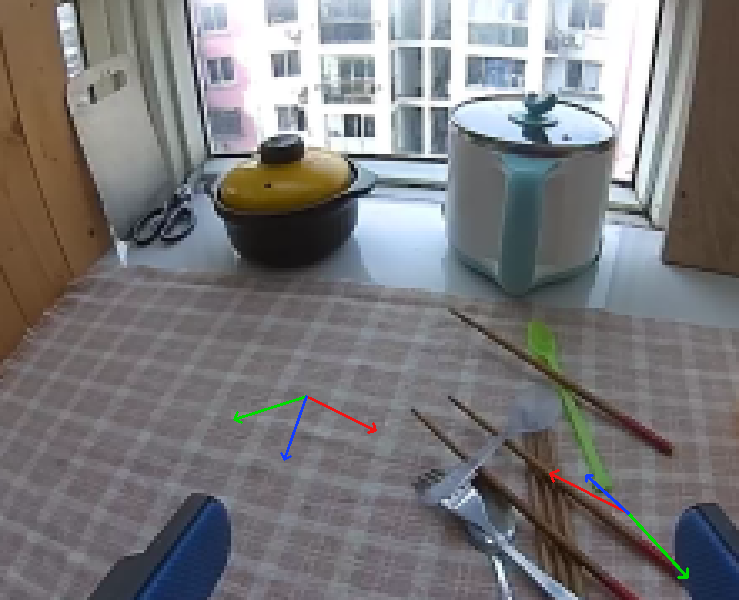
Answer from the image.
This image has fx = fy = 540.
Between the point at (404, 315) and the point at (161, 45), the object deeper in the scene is the point at (161, 45).
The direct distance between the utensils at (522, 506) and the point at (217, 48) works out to 71 cm.
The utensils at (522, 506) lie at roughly 31 cm from the camera.
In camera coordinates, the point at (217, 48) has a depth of 70 cm.
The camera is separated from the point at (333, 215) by 55 cm.
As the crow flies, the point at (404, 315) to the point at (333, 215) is 14 cm.
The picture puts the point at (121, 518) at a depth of 34 cm.
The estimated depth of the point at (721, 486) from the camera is 31 cm.
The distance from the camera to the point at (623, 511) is 31 cm.
